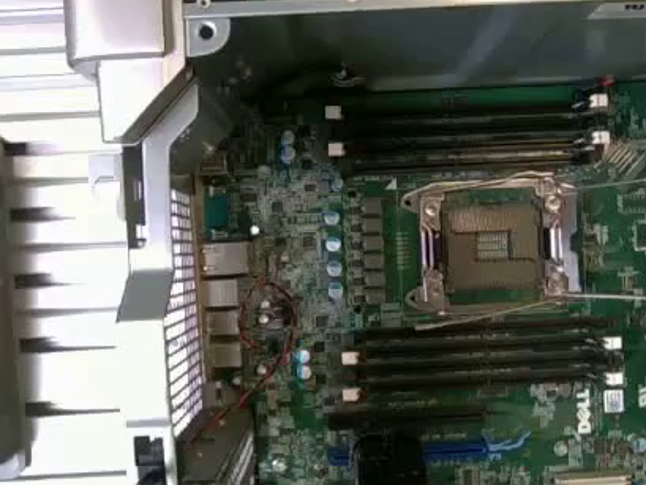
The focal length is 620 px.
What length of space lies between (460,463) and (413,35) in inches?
9.41

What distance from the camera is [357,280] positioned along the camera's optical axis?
1.173 ft

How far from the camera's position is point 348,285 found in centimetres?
35.9

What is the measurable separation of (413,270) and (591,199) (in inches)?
4.38

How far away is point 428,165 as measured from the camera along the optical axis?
358 mm

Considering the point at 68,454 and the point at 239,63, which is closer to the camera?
the point at 239,63

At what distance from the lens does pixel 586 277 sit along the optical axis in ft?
1.168

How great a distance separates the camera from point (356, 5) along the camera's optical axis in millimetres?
211

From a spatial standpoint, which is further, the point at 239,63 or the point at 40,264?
the point at 40,264

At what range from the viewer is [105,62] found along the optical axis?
216mm

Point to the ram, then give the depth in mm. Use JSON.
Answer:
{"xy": [484, 346], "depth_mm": 354}

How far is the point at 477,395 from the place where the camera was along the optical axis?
35.6 centimetres

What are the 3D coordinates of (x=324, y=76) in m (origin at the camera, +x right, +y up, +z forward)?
(0.001, 0.086, 0.326)

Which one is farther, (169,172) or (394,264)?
(394,264)

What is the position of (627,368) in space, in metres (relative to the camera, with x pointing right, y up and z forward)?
(0.178, -0.074, 0.354)

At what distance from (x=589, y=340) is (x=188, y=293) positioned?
226mm

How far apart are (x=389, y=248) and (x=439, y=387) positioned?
85 mm

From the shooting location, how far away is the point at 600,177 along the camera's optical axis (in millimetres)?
356
